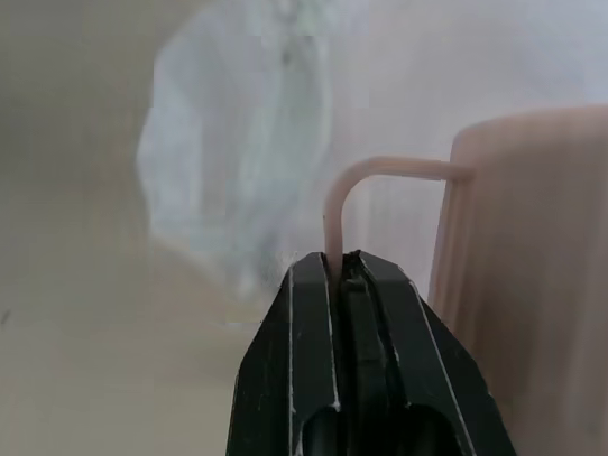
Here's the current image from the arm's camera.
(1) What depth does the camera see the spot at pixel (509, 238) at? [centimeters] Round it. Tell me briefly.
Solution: 8 cm.
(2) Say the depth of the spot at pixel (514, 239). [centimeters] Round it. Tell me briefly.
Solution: About 8 cm from the camera.
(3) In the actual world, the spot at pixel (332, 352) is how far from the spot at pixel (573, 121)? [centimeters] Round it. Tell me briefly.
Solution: 6 cm
